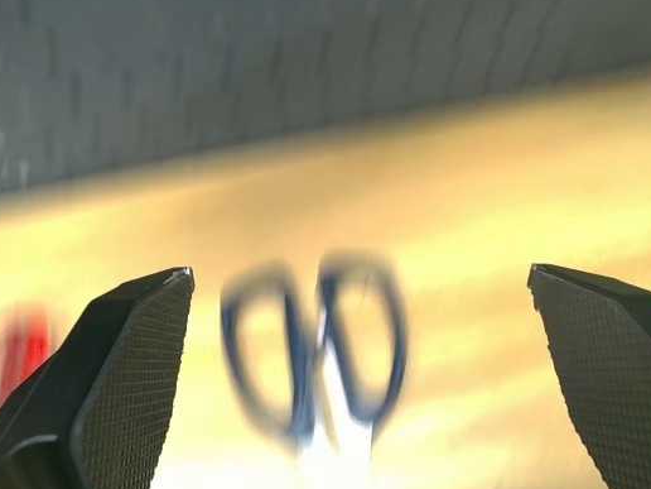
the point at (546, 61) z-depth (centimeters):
29
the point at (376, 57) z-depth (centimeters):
26
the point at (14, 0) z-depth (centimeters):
20
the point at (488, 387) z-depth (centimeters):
23
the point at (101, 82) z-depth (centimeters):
24
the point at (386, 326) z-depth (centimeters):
24
